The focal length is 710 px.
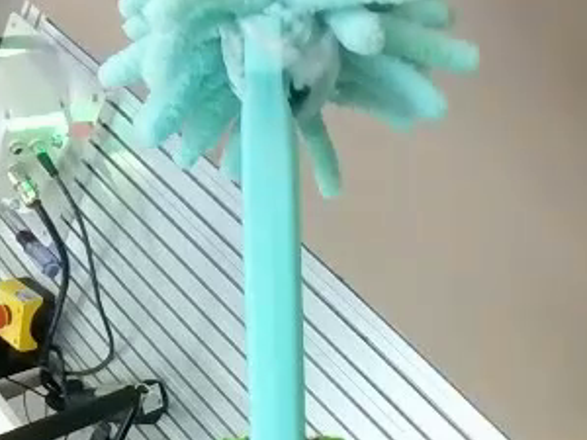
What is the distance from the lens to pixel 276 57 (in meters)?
0.126

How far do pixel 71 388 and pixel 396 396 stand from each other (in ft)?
1.591

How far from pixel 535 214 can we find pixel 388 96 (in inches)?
11.76

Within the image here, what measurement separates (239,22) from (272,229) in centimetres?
4.0

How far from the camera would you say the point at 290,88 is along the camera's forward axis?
0.130 m

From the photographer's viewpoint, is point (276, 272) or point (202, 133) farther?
point (202, 133)

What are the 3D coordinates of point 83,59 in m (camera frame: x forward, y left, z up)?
(0.837, 0.256, 0.204)

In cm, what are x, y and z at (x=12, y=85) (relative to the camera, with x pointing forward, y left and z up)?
(79.9, 33.4, 17.0)

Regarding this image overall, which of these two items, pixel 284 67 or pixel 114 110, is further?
pixel 114 110

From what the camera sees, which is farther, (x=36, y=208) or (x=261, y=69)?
(x=36, y=208)

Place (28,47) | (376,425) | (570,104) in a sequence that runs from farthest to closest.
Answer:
1. (28,47)
2. (376,425)
3. (570,104)

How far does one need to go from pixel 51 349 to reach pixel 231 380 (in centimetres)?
31.5

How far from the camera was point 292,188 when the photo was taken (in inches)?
4.89

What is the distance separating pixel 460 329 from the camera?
45.4 cm

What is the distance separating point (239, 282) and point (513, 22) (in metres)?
0.426

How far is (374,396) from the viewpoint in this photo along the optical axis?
0.662 metres

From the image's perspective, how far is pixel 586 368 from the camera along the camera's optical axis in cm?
40.6

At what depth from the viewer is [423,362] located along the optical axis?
0.627 metres

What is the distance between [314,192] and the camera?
50.9 centimetres

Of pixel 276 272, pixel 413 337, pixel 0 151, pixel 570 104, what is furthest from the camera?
pixel 0 151

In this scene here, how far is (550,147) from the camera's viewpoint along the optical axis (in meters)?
0.408

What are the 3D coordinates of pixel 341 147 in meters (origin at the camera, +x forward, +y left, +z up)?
(0.493, -0.033, 0.051)

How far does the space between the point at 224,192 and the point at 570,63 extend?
0.422 meters
